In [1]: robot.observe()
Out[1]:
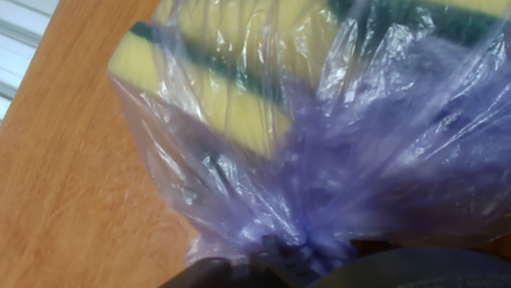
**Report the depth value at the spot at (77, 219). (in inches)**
Around 12.1 inches

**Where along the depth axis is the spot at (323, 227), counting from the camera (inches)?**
Around 7.1 inches

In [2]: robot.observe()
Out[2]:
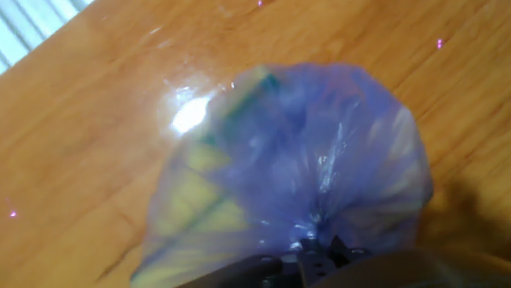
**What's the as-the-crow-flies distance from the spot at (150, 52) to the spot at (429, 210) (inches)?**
Around 12.5 inches

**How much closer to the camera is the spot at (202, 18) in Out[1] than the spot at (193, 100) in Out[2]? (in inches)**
9.5 inches

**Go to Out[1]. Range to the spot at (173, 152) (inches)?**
Around 7.9 inches

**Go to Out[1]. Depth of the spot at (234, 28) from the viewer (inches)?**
Around 7.0 inches

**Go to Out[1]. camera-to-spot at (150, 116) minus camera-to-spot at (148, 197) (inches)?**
Around -4.1 inches

